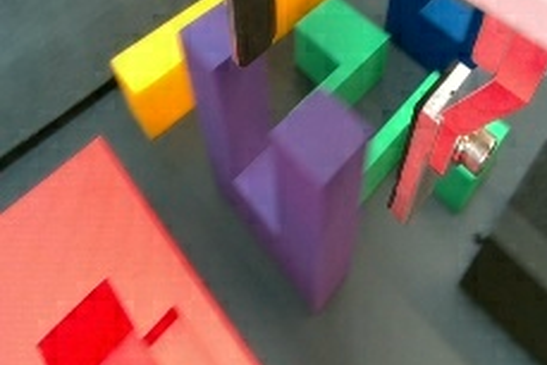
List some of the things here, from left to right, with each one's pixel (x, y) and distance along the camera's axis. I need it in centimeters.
1. purple U-shaped block: [297, 182]; 15.7 cm
2. green block: [385, 149]; 24.1 cm
3. green block: [455, 189]; 24.5 cm

